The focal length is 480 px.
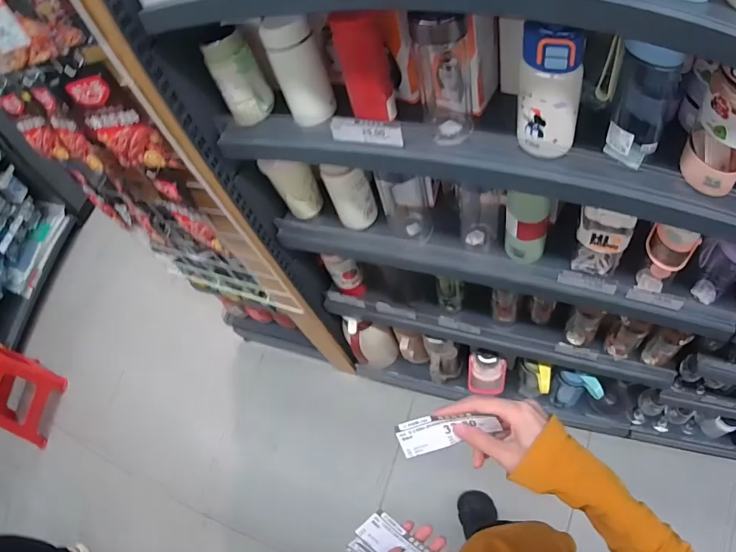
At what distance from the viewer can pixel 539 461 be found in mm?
364

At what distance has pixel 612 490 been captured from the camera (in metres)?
0.337

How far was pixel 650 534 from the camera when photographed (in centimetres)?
31.7

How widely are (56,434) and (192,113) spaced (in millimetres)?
1913

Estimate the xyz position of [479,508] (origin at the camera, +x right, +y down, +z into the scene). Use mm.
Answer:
(334, 717, 1318)

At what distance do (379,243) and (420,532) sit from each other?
1.925ft

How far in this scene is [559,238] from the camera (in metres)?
0.787

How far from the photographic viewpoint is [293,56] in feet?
1.916

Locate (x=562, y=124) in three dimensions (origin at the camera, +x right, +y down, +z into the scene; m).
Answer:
(0.223, -0.184, 0.508)

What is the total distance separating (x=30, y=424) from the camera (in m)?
1.820

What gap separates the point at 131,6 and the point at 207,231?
1.456ft

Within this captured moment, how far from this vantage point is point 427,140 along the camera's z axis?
2.040 ft

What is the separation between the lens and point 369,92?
579 mm

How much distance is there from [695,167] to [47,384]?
2469 mm

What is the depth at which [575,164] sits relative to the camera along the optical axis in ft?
1.832

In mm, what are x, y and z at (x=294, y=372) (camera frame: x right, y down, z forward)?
(-271, 348, 1704)
